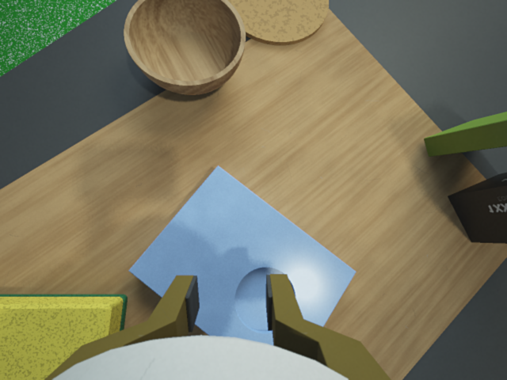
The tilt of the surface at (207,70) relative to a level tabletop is 0°.
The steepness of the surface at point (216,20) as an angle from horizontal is 62°.
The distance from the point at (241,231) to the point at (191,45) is 6.2 inches.
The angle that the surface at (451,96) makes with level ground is 0°.
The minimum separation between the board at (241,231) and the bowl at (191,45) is 2.2 inches.
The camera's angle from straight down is 12°.
